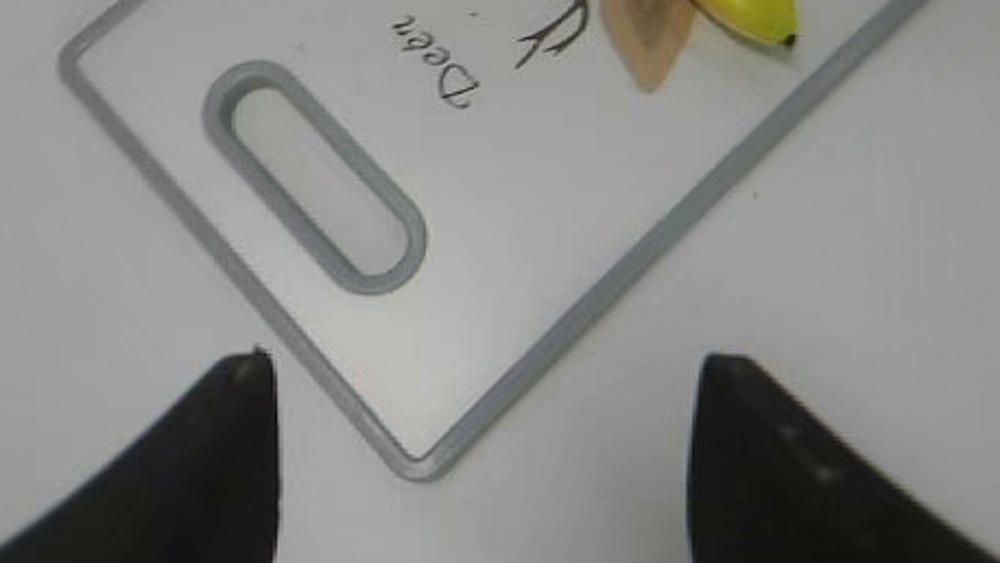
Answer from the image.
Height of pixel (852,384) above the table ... 0 millimeters.
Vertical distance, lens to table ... 386 millimeters.
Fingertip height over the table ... 262 millimeters.
